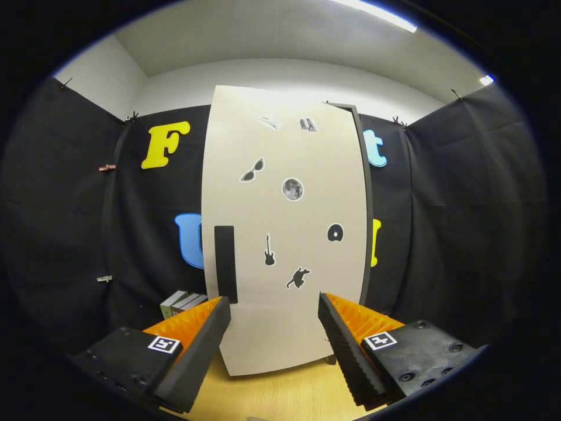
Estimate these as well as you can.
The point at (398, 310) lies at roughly 0.943 meters from the camera.
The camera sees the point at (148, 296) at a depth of 0.732 meters.
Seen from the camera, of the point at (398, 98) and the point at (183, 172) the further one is the point at (398, 98).
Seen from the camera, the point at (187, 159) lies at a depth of 0.824 meters.
